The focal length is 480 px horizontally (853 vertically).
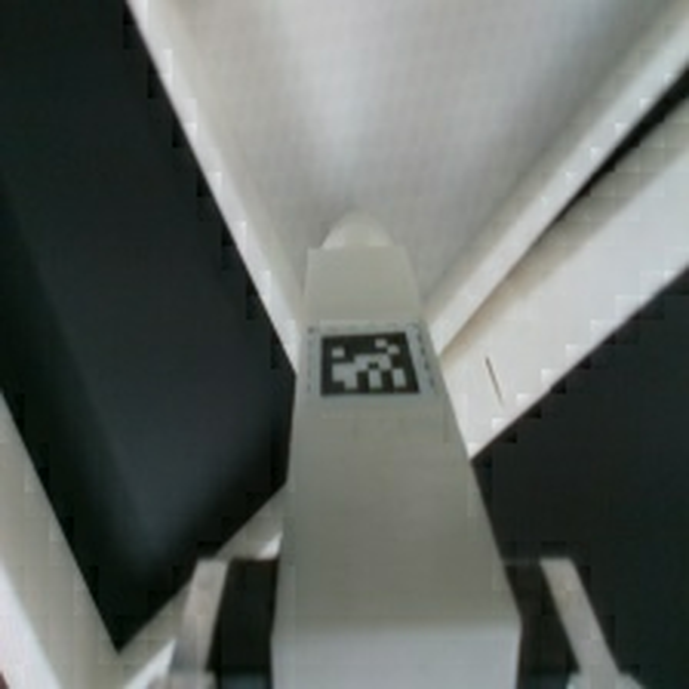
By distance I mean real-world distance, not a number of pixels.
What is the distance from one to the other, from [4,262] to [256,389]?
111mm

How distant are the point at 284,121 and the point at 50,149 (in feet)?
0.32

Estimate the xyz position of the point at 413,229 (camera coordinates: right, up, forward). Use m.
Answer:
(0.025, 0.024, 0.190)

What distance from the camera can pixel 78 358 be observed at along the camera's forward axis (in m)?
0.21

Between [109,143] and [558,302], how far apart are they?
0.17 metres

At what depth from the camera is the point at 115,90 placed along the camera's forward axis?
0.631 ft

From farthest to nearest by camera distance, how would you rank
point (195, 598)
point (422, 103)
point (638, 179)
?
point (422, 103) → point (638, 179) → point (195, 598)

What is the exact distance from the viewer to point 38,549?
215mm

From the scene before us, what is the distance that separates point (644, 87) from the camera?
5.99 inches

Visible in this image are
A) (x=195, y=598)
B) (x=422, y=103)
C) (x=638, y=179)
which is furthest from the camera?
(x=422, y=103)

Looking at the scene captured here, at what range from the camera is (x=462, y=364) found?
0.17 meters

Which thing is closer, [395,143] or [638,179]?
[638,179]

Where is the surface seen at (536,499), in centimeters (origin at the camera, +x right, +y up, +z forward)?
(7.8, -3.8, 20.4)

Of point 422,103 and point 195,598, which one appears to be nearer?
point 195,598

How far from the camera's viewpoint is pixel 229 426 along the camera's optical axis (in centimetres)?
20.9

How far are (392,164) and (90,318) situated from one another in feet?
0.43

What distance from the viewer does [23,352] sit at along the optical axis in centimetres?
21.1

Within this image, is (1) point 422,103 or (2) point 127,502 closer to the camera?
(1) point 422,103

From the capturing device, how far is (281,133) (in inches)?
7.41

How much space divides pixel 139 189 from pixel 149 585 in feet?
0.33

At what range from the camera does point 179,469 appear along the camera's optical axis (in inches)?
8.40

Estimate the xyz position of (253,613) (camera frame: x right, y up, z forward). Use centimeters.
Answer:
(-1.5, -2.5, 7.9)

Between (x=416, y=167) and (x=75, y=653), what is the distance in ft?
0.62
